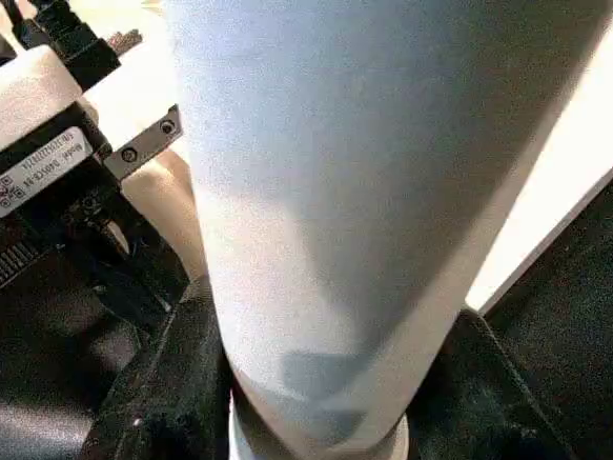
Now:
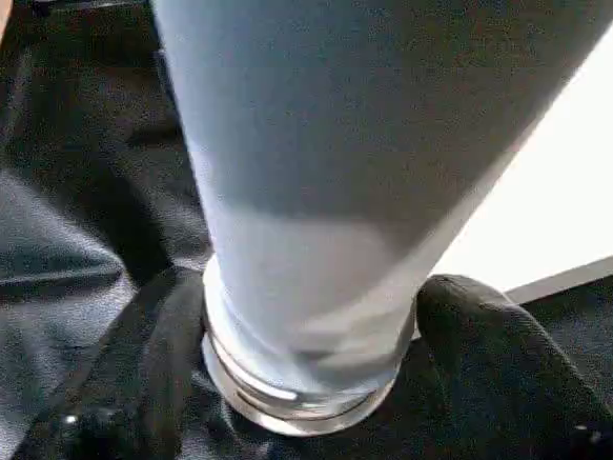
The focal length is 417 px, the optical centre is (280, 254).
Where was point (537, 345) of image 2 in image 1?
on the gripper
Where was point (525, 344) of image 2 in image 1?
on the gripper
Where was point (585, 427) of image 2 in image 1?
on the gripper
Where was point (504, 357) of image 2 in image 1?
on the gripper
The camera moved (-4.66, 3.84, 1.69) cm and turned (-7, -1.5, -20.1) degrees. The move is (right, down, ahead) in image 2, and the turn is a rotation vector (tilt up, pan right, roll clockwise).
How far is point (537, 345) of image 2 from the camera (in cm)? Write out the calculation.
Match in image 1: it moves with the camera, so can't triangulate
Depth by eye ≈ 7.0 cm
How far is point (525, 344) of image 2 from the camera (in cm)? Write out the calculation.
Match in image 1: it moves with the camera, so can't triangulate
Depth by eye ≈ 7.1 cm
